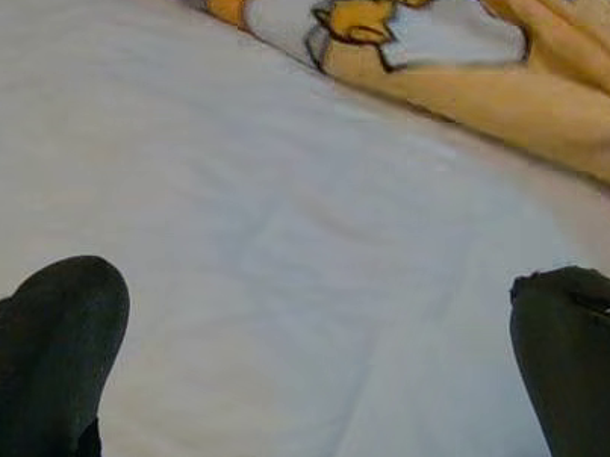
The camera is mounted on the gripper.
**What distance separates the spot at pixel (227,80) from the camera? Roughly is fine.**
53 centimetres

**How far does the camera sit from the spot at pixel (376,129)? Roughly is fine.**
48 centimetres

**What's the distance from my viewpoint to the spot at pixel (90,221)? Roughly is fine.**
40 centimetres

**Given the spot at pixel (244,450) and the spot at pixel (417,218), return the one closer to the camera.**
the spot at pixel (244,450)

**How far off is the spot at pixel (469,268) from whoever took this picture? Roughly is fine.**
38 centimetres

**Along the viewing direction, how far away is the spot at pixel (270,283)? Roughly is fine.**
36 centimetres

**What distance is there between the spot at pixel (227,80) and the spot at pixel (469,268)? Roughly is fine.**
27 centimetres

